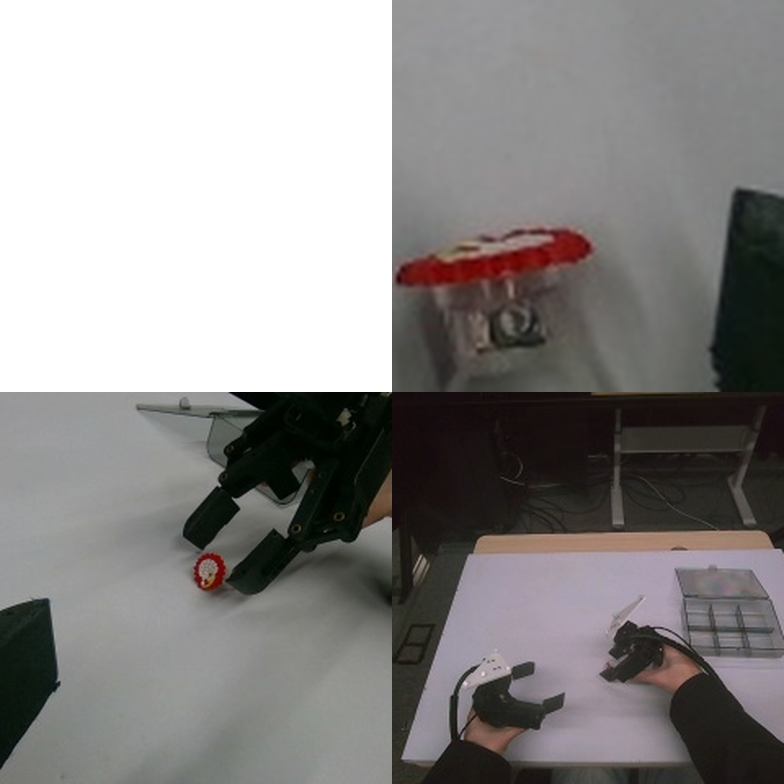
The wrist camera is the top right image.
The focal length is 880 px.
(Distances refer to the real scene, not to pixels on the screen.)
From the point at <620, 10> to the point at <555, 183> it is 1 inch.
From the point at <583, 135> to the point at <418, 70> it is 1 inch.
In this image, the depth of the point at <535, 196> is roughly 5 inches.
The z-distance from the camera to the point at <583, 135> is 5 inches.
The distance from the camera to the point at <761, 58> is 5 inches.
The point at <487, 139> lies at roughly 5 inches from the camera.
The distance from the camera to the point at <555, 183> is 5 inches.
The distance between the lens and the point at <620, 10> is 5 inches.
